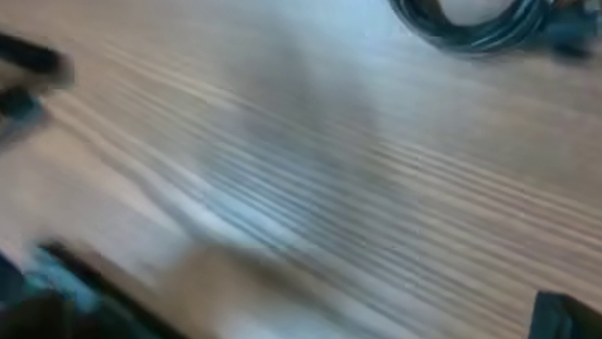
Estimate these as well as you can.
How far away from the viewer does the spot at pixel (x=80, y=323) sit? The camera is 19.9 inches from the spot at pixel (x=80, y=323).
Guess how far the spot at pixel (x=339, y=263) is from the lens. I'd say 15.0 inches.
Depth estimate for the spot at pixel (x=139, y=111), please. Close to 19.0 inches.
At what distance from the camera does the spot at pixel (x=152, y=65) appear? Approximately 18.4 inches.
